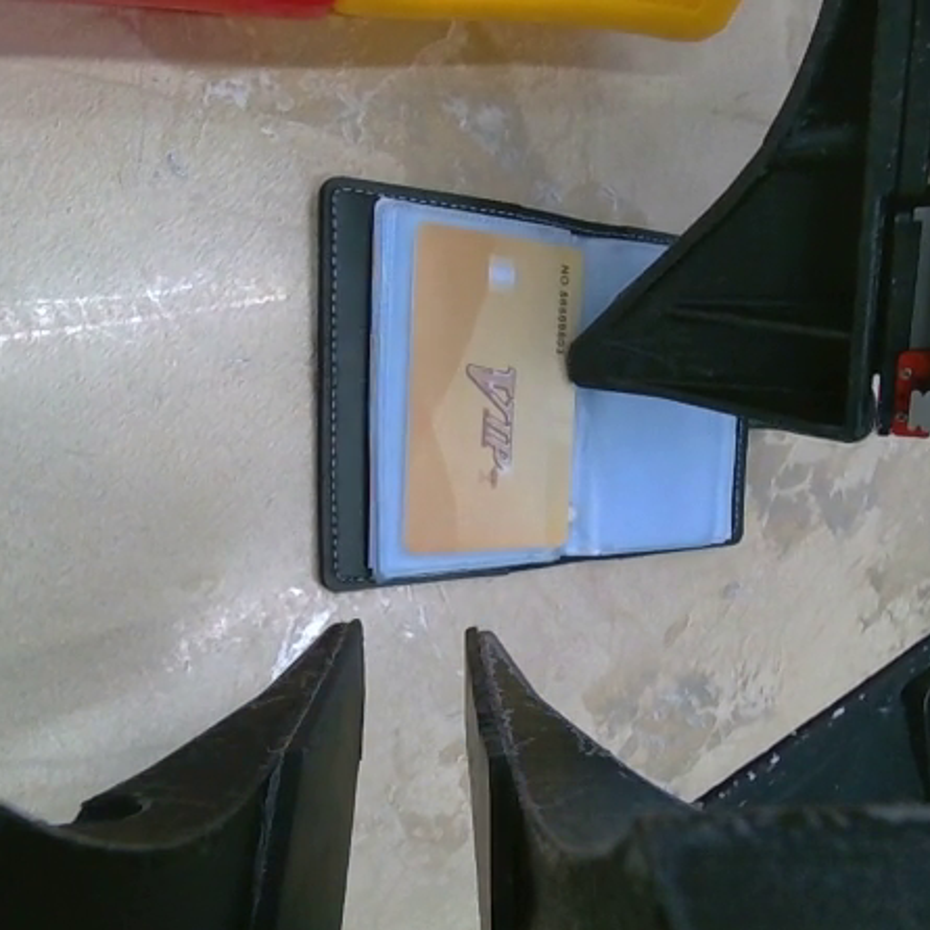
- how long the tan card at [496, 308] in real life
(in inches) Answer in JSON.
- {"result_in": 3.3}
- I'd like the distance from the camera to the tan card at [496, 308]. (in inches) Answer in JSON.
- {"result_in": 8.6}
